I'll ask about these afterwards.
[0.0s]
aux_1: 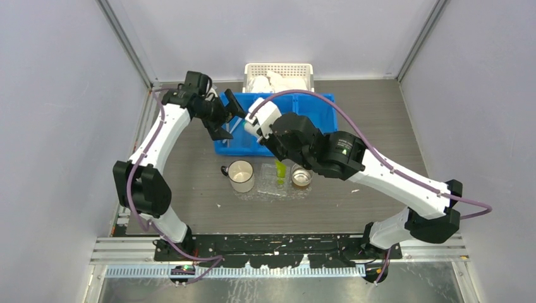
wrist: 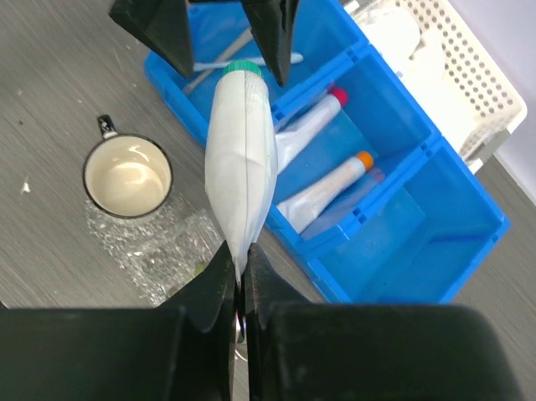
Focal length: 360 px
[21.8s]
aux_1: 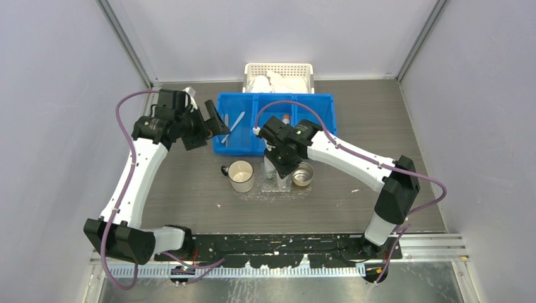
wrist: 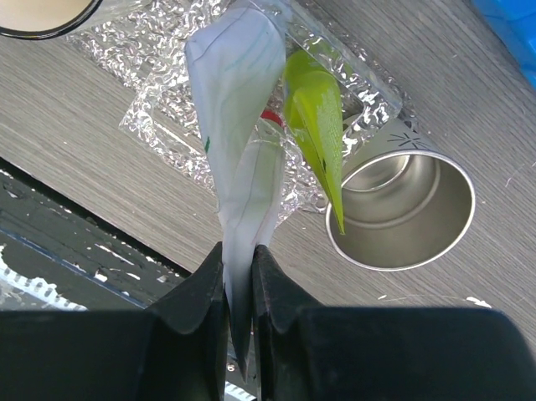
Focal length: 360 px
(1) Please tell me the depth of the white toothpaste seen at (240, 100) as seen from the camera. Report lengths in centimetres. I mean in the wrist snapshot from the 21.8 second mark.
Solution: Roughly 12.0cm.
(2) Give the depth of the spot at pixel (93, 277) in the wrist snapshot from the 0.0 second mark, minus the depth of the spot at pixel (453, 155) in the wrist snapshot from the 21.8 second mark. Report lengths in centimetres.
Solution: 14.9cm.
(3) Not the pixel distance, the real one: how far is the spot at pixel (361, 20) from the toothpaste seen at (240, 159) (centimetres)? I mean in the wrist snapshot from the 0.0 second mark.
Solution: Roughly 49.0cm.
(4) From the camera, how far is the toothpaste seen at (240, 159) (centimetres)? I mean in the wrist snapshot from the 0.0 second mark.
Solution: Roughly 13.6cm.
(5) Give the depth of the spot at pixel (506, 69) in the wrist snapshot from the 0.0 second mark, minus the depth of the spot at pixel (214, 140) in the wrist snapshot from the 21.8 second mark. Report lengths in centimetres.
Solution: 47.3cm.
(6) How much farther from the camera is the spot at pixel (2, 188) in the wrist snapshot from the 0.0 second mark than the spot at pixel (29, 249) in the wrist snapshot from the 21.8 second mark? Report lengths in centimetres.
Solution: 8.1cm.
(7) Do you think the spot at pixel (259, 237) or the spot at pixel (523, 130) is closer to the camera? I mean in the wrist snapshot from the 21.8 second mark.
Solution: The spot at pixel (259, 237).
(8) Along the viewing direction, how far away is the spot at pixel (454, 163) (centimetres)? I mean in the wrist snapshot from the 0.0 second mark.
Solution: Roughly 48.5cm.
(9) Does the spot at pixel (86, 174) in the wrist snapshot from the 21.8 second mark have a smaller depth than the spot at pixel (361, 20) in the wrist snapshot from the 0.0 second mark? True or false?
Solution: True.
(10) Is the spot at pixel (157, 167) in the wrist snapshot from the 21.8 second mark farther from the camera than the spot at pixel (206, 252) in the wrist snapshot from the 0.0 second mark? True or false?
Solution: False.
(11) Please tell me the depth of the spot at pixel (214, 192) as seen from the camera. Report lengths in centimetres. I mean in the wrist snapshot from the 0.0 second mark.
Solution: Roughly 13.4cm.
